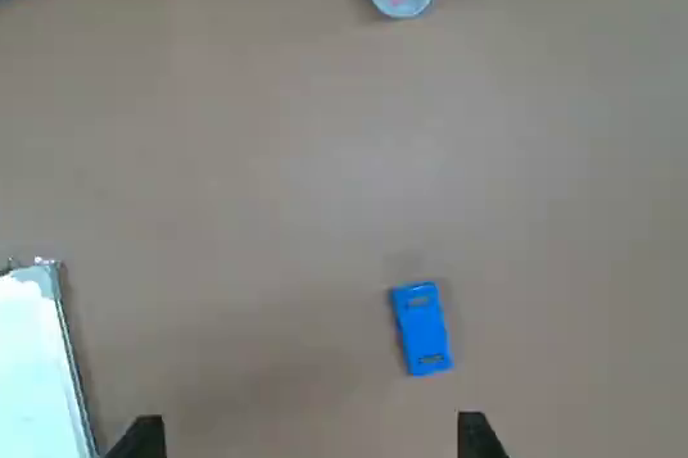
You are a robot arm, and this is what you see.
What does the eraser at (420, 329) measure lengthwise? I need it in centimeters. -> 11.7
